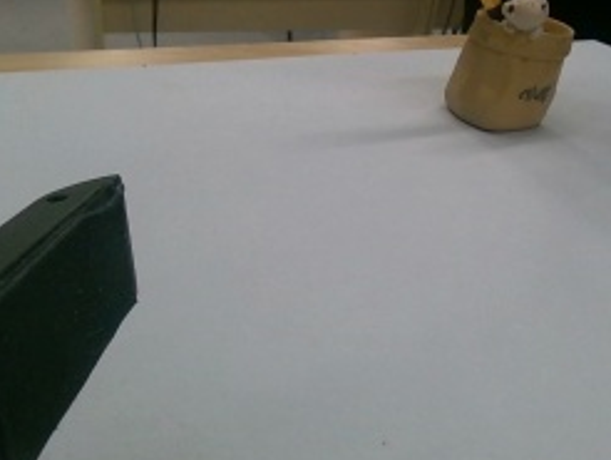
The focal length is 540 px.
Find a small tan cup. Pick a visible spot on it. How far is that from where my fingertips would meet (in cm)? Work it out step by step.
Where the fingertips would meet: at (390, 198), depth: about 11.2 cm
Small tan cup: at (507, 63), depth: about 38.5 cm
Ahead = object depth - fingertip depth = 38.5 - 11.2 = 27.3 cm
Right of the fingertips: about 10.8 cm
Down from the fingertips: about -9.2 cm
Total distance = sqrt(ahead^2 + right^2 + down^2) = sqrt(27.3^2 + 10.8^2 + (-9.2)^2) = 30.8 cm
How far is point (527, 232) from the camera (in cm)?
30.1
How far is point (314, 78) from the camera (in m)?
0.454
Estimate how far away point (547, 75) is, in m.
0.396
